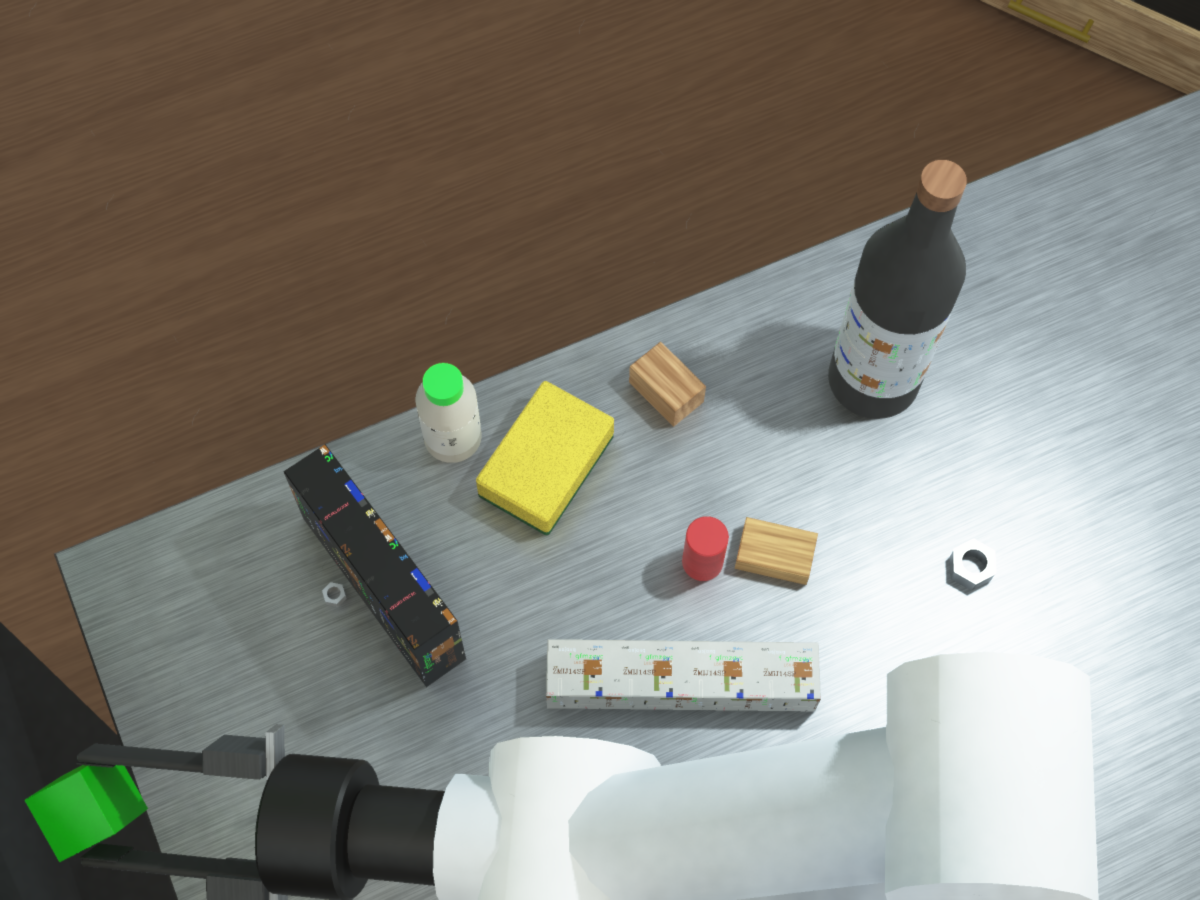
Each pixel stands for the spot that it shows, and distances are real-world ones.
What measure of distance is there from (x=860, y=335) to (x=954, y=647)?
9.92 inches

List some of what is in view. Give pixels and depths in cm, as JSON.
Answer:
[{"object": "box", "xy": [683, 675], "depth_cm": 127.3}, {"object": "sponge", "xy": [545, 457], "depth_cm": 134.5}]

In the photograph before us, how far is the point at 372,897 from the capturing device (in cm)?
124.4

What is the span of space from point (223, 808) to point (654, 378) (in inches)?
18.42

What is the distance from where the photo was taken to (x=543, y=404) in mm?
1363

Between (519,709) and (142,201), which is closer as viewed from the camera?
(519,709)

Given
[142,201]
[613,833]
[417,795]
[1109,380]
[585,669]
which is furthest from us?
[142,201]

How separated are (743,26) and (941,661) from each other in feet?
5.710

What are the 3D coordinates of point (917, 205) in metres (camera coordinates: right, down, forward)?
(0.214, -0.165, 1.157)

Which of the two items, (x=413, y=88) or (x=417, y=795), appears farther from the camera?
(x=413, y=88)

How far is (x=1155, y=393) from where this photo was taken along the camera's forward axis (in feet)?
4.619

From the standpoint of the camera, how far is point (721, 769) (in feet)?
3.010

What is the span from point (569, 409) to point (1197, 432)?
0.511 m

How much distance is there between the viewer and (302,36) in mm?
2416

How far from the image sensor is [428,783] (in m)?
1.277

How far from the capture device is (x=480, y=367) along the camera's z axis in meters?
2.213

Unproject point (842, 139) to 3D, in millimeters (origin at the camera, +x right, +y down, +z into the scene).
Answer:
(333, -426, 2354)

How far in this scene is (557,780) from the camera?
97.2cm
